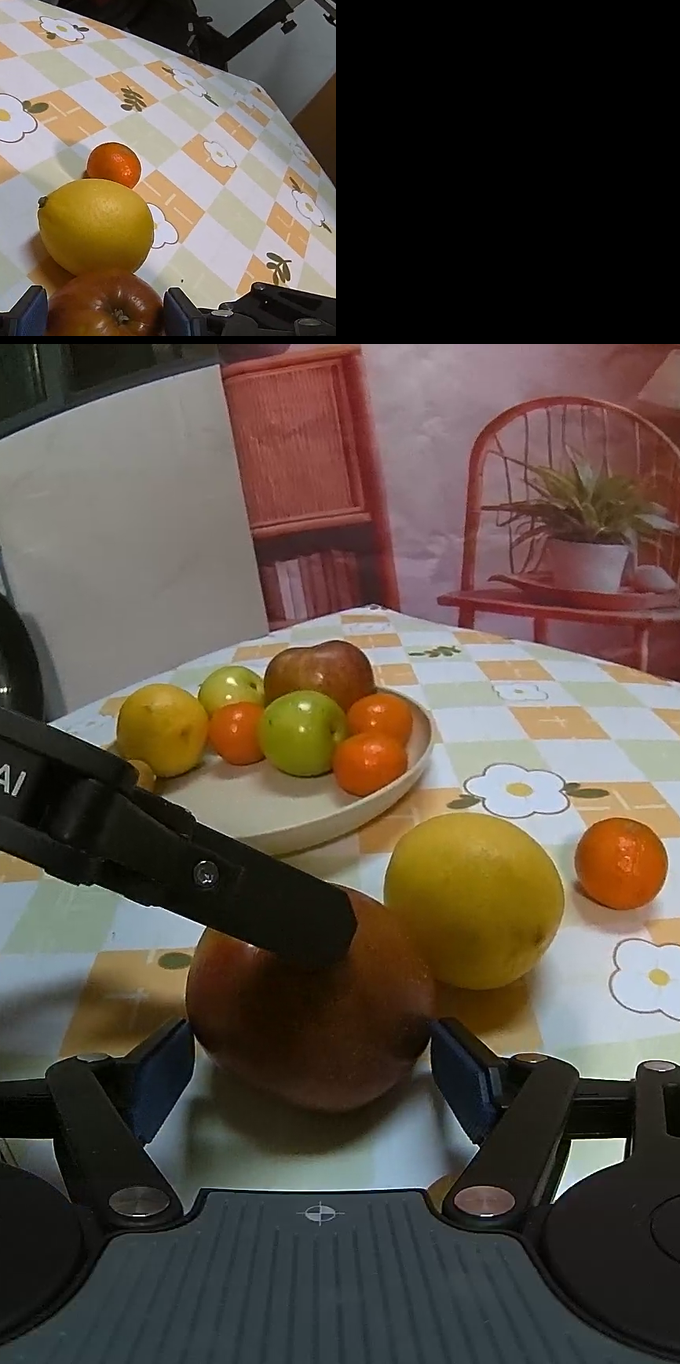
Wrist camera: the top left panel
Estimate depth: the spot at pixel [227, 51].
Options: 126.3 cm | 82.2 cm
126.3 cm
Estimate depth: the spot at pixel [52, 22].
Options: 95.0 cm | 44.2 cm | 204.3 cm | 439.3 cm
44.2 cm
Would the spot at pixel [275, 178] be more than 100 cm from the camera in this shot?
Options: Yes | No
No
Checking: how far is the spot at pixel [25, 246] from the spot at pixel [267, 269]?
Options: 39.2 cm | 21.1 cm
21.1 cm
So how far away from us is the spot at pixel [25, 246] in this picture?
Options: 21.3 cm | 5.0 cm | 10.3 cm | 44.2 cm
21.3 cm
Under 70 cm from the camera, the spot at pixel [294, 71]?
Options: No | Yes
No
